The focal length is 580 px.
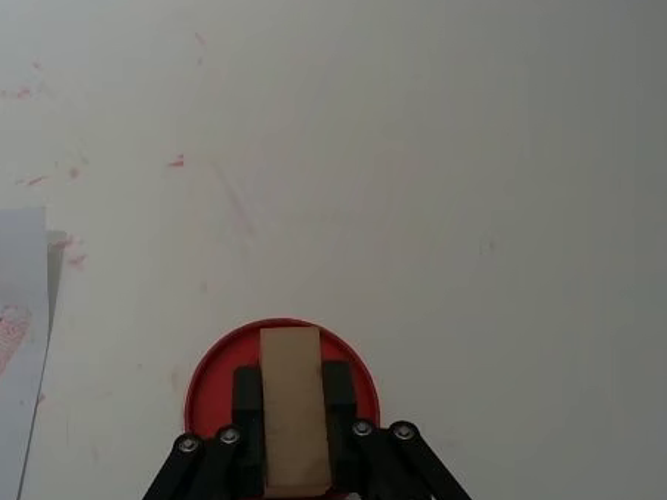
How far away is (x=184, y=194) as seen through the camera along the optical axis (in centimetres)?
24.3

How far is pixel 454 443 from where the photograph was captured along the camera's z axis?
0.21m

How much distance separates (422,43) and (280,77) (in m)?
0.08

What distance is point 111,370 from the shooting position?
0.20 m

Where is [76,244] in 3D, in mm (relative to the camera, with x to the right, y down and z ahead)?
(-102, -2, 223)

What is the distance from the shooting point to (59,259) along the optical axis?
0.22 metres

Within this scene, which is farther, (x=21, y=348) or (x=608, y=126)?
(x=608, y=126)

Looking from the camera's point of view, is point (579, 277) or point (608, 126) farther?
point (608, 126)

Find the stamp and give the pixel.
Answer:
[293,410]

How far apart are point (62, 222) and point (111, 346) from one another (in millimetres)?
58

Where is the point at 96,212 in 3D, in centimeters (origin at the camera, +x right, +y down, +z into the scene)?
(-9.8, -1.5, 23.2)

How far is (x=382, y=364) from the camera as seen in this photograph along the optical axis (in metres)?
0.22

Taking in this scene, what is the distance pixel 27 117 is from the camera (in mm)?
249

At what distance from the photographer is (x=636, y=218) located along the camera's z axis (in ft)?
0.91

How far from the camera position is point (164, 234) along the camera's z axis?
23.2 cm

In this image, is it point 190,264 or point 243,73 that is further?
point 243,73

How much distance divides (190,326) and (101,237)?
53mm

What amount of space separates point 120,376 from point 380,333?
0.10 meters
